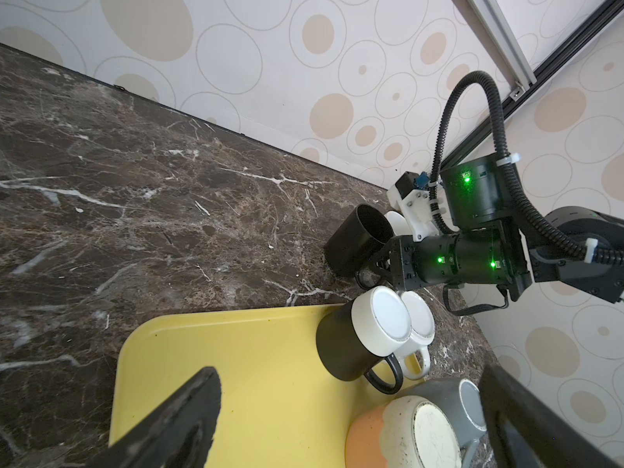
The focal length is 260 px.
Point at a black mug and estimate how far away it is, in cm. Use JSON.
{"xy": [360, 334], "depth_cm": 30.2}
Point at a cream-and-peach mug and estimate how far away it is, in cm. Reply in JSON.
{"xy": [402, 434], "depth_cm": 24.8}
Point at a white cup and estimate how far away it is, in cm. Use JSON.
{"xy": [422, 320], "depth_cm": 38.3}
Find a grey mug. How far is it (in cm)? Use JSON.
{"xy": [451, 392], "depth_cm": 31.4}
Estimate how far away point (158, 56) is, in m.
0.408
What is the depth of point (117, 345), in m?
0.227
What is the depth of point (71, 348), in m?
0.209
